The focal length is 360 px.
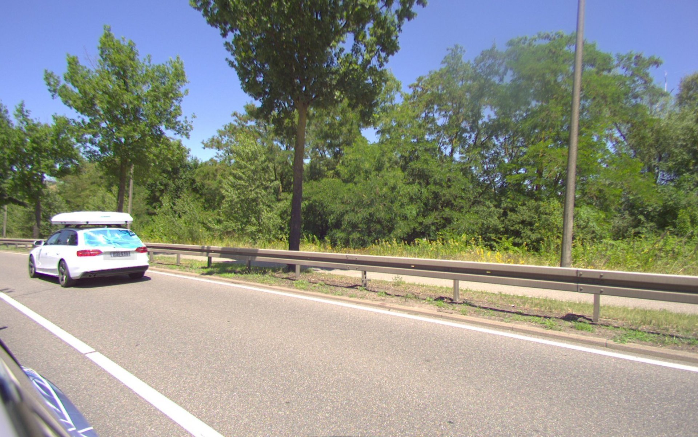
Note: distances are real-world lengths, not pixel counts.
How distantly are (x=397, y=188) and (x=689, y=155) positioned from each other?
13454 millimetres

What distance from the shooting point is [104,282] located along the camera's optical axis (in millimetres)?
7627

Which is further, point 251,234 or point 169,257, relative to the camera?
point 251,234

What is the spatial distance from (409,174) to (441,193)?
2404 millimetres

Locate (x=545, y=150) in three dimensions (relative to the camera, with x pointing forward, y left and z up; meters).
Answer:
(16.81, -9.37, 2.97)

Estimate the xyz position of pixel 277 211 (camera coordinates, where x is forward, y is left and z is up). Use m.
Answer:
(26.12, 4.78, 0.38)

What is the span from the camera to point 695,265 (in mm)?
9200

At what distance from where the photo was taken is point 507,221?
688 inches

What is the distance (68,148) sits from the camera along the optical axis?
2441cm

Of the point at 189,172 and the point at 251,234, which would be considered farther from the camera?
the point at 189,172

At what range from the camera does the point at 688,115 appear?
65.3ft

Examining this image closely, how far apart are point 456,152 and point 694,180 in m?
10.6

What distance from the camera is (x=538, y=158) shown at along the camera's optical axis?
18218 mm

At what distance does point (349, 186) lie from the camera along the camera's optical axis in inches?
796

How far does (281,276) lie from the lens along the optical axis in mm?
9240

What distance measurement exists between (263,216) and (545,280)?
22.1 metres

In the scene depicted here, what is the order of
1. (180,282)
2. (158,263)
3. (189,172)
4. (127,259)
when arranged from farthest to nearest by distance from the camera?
1. (189,172)
2. (180,282)
3. (158,263)
4. (127,259)

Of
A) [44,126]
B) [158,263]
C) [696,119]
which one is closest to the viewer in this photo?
[158,263]

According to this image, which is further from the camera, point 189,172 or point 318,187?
point 189,172

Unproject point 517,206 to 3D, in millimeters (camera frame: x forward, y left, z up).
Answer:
(17246, -8292, 503)

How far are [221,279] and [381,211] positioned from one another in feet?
34.1

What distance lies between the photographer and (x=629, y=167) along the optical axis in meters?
17.4

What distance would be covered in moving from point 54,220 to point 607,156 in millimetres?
46918
